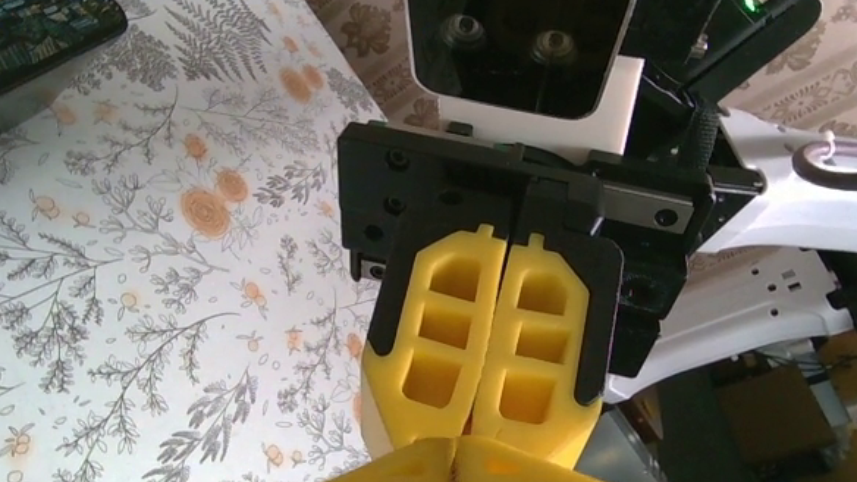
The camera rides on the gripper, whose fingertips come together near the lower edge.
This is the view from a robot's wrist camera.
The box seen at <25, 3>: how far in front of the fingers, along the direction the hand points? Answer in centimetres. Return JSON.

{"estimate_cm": 21.6}

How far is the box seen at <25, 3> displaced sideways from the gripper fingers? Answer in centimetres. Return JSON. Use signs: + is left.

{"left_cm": 19.6}

